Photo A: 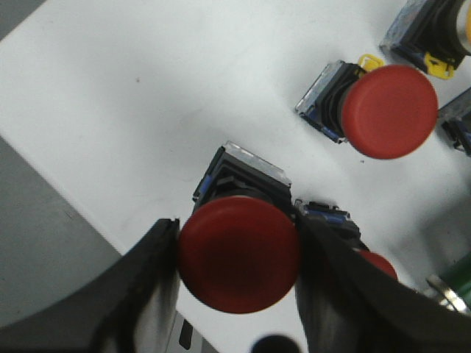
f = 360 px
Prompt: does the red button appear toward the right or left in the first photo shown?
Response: right

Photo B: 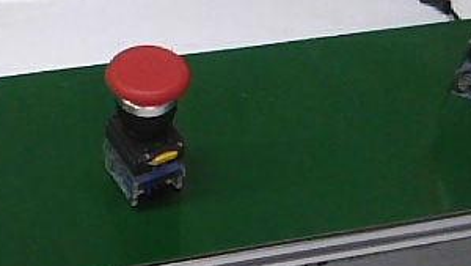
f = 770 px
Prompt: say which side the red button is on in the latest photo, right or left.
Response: left

